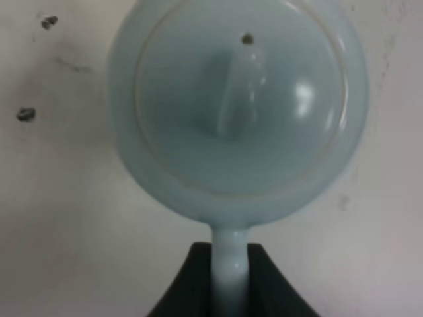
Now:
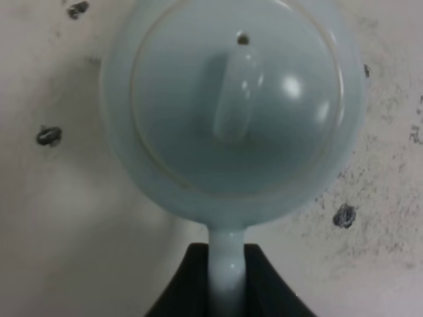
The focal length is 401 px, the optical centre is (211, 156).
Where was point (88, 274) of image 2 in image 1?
[57, 228]
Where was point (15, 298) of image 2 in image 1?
[3, 245]
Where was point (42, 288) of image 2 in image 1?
[23, 238]
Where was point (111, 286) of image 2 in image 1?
[74, 237]
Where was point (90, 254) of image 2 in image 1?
[59, 215]
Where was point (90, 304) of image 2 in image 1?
[59, 249]
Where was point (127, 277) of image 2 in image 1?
[85, 230]
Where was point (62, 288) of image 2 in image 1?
[38, 238]
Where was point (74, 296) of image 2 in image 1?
[47, 243]
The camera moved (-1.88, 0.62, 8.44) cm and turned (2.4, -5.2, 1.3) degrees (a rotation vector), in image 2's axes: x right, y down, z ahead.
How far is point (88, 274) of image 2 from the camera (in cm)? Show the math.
Same point in image 1: (57, 228)
Lens distortion: small
With the camera's turn undone = (57, 228) rotated by (-2.4, 5.2, -1.3) degrees = (98, 246)
Disparity in y = 246 - 274 = -28 px
Pixels from centre = 246 - 156 = 90 px
Depth = (focal length * move down - pixels from centre * move ahead) / disparity = (401 * 0.62 - 90 * 8.44) / (-28) = (248.62 - 759.6) / (-28) = -510.98 / (-28) = 18.2 cm
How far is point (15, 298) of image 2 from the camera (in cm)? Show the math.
Same point in image 1: (3, 245)
Lens distortion: small
With the camera's turn undone = (3, 245) rotated by (-2.4, 5.2, -1.3) degrees = (48, 263)
Disparity in y = 263 - 298 = -35 px
Pixels from centre = 263 - 156 = 107 px
Depth = (focal length * move down - pixels from centre * move ahead) / disparity = (401 * 0.62 - 107 * 8.44) / (-35) = (248.62 - 903.08) / (-35) = -654.46 / (-35) = 18.7 cm
